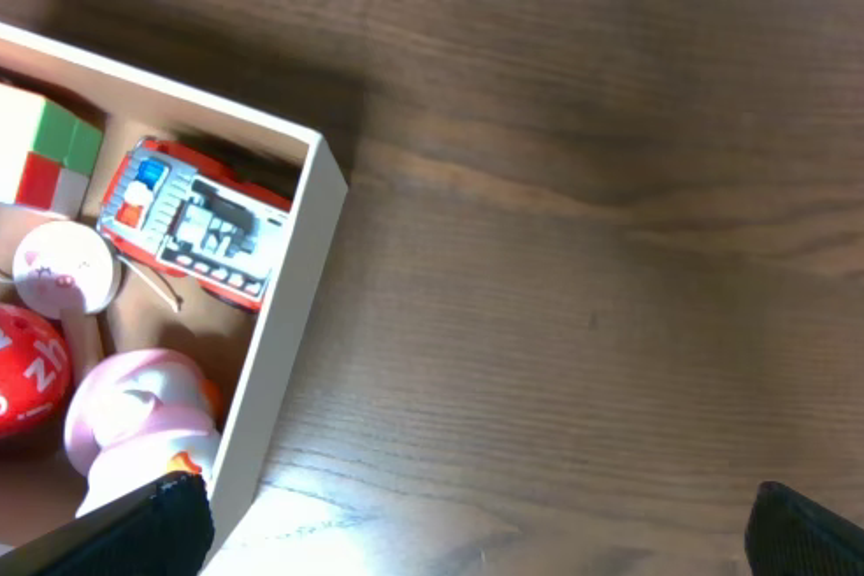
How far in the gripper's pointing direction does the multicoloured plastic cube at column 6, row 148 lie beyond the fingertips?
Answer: around 17.8cm
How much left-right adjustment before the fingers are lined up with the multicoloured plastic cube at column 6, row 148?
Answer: left: 20.2cm
